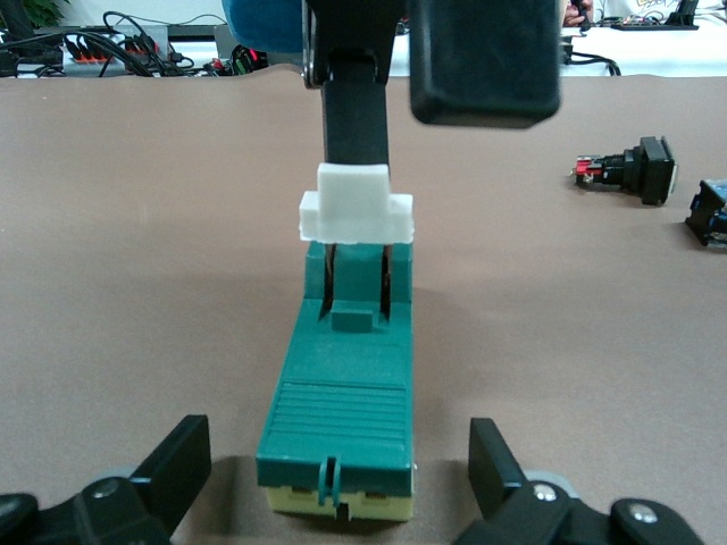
How far is the spot at pixel column 601, row 242 from where the picture was taken in centimeters? No need to be exact. Reply in plain English. Answer: The z-distance from the camera to the spot at pixel column 601, row 242 is 26 cm.
Depth reading at the load switch seen at column 341, row 386 in centimeters? No need to be exact. Reply in plain English. Answer: The distance from the camera to the load switch seen at column 341, row 386 comes out to 14 cm.
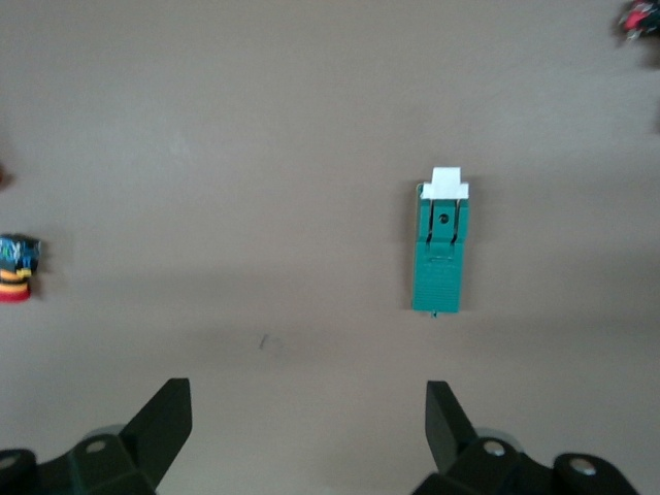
How far is the load switch seen at column 441, row 248 from where the picture was taken in centimeters? No need to be exact. Reply in plain English. Answer: The z-distance from the camera to the load switch seen at column 441, row 248 is 36 cm.
Depth reading at the spot at pixel column 375, row 391 in centimeters? No need to be exact. Reply in plain English. Answer: The distance from the camera to the spot at pixel column 375, row 391 comes out to 43 cm.
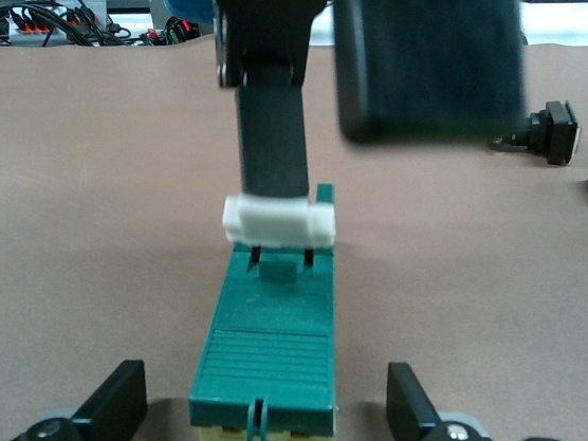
How far is the spot at pixel column 66, row 386 from where the picture was taken in centimeters? No need to be exact. Reply in plain English. Answer: The z-distance from the camera to the spot at pixel column 66, row 386 is 15 cm.
Depth reading at the dark green load switch seen at column 273, row 348 in centimeters? No need to be exact. Reply in plain English. Answer: The distance from the camera to the dark green load switch seen at column 273, row 348 comes out to 13 cm.
